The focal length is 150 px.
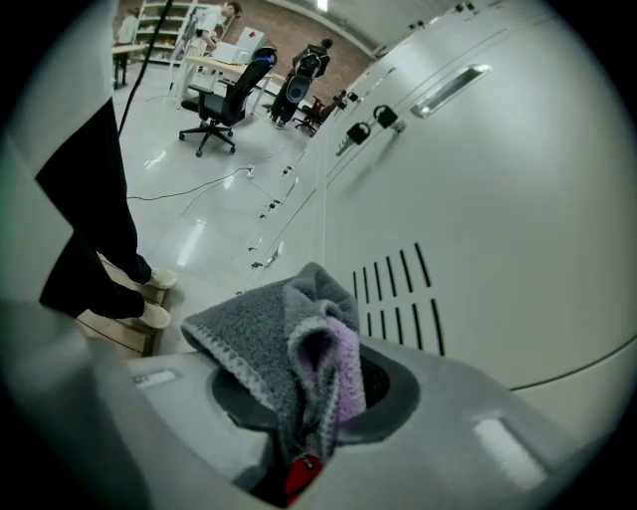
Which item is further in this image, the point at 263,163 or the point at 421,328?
the point at 263,163

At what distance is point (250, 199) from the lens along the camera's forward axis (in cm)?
127.7

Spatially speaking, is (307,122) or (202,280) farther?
(307,122)

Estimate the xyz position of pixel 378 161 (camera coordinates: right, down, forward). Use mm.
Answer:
(67, -105, 147)

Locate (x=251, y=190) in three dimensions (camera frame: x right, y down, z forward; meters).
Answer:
(-0.664, -0.629, 1.325)

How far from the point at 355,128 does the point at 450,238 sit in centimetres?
15.4

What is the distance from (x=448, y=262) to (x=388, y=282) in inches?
1.61

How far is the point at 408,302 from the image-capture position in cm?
8.2

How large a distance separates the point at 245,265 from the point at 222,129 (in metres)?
1.619

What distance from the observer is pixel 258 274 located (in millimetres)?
520

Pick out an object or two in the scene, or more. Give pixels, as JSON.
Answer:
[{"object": "grey-and-purple cloth", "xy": [283, 343]}]

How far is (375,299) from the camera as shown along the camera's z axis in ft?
0.339

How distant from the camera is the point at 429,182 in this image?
0.090 m

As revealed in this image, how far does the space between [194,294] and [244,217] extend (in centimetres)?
71.4

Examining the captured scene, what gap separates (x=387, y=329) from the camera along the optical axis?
87 mm

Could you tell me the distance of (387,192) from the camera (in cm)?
12.4

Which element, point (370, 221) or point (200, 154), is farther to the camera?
point (200, 154)

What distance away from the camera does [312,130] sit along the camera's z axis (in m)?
2.852
